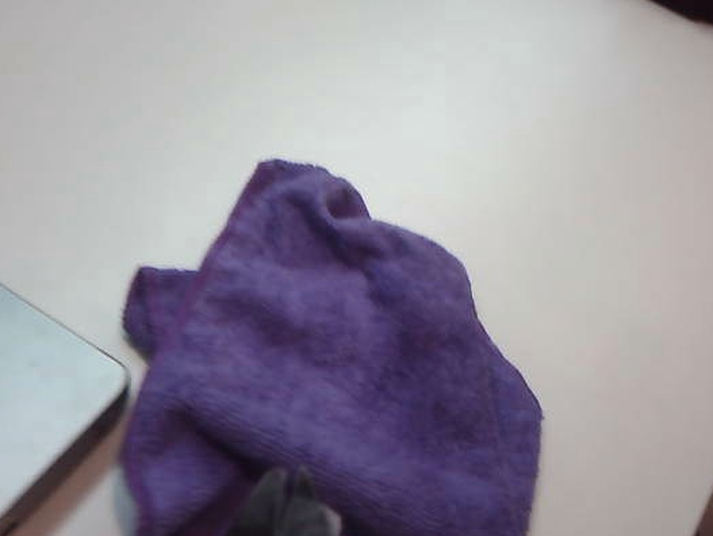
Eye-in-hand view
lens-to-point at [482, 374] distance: 25.1 centimeters
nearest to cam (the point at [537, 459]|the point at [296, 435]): The point at [296, 435]
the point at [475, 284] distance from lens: 32.2 centimeters
